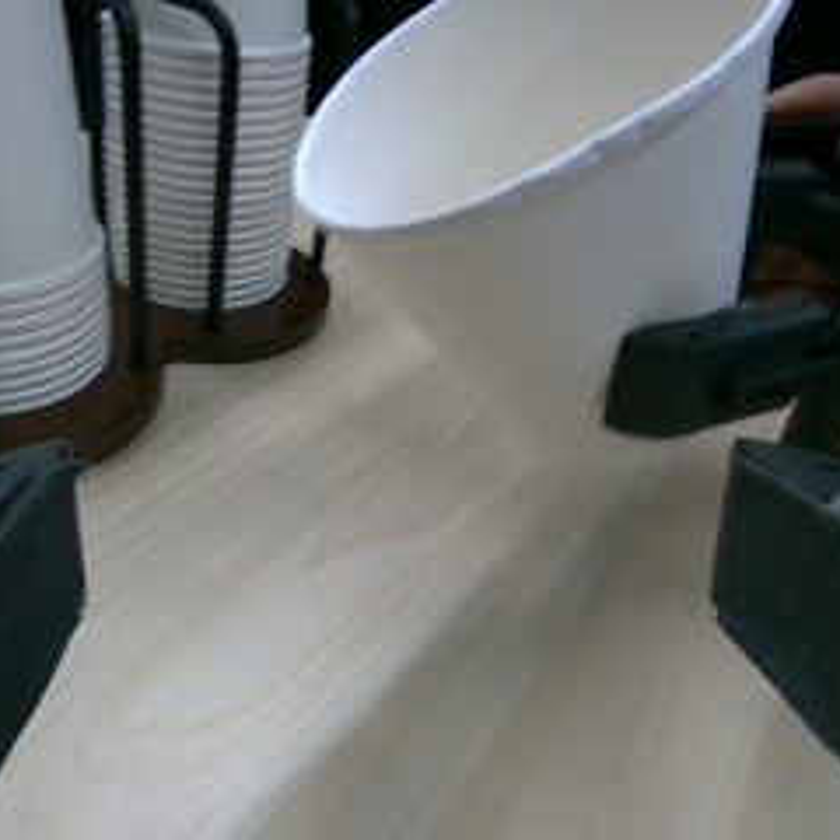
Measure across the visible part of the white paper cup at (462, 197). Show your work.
Actual size ~ 8.1 cm
Endpoints: (299, 168), (740, 247)
Size in pixels = sqrt((740 - 299)**2 + (247 - 168)**2) = 448 px
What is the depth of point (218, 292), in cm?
28.3
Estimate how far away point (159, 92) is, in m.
0.256
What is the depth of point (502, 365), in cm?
14.4
